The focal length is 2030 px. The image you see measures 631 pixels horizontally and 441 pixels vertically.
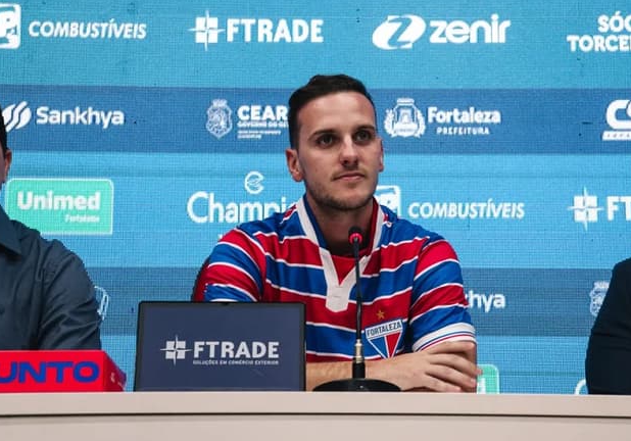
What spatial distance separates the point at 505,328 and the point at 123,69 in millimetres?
1431

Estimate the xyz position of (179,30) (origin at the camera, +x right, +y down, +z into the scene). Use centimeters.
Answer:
(-43, -60, 635)

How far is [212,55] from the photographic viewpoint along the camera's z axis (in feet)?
20.8

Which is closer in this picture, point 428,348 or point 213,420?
point 213,420

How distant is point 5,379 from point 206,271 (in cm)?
184

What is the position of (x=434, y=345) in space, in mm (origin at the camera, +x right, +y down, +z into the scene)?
(270, 284, 4602)

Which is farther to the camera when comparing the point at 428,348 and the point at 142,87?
the point at 142,87

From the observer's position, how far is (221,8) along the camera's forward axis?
20.9 ft

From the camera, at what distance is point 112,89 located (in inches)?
246

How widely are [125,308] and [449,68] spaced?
4.14 ft

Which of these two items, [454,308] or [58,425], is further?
[454,308]

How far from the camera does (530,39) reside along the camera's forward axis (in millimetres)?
6357

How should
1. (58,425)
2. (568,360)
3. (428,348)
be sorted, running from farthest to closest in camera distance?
(568,360), (428,348), (58,425)

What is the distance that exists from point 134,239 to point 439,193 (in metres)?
0.93

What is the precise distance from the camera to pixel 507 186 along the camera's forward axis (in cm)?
614

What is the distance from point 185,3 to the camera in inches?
251

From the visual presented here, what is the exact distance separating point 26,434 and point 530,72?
3648 mm

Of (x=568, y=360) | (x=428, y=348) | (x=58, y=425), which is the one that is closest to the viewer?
(x=58, y=425)

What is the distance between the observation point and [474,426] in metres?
2.95

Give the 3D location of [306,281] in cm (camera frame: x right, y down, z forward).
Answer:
(-2, 15, 503)

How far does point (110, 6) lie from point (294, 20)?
1.90 feet

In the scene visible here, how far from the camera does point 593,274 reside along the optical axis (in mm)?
6053

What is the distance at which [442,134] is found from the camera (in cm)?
623
